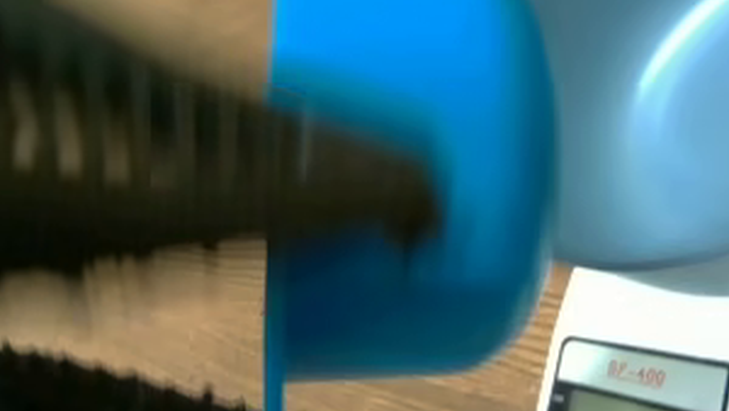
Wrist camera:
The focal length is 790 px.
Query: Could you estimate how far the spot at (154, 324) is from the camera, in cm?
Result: Maybe 66.7 centimetres.
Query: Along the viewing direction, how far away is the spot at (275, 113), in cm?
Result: 9.3 centimetres or so.
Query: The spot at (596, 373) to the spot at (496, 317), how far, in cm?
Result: Around 19.5 centimetres.
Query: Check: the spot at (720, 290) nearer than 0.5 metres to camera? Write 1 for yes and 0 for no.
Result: 1
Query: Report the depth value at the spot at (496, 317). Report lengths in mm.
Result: Close to 114 millimetres.
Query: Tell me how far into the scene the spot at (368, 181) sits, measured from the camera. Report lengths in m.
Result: About 0.093 metres from the camera.
